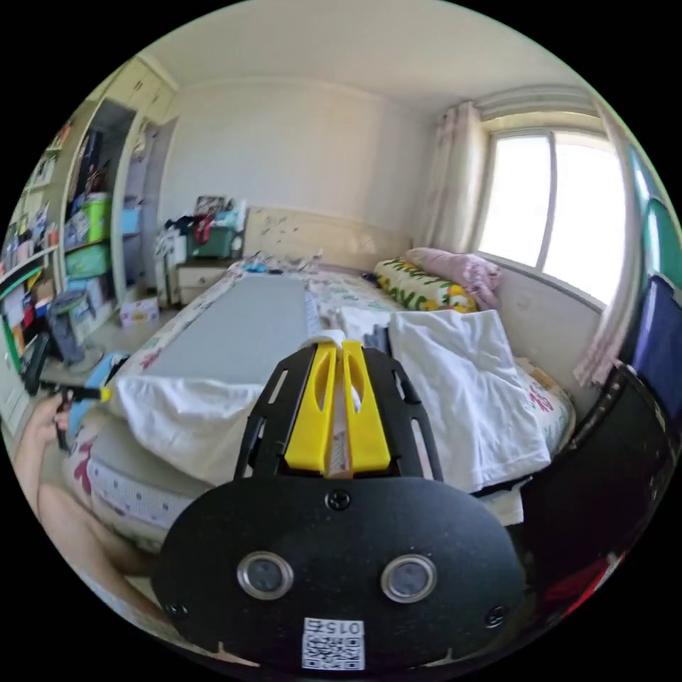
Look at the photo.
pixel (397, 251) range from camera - 10 feet.
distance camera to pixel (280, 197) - 8 feet.
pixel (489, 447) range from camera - 1 foot.
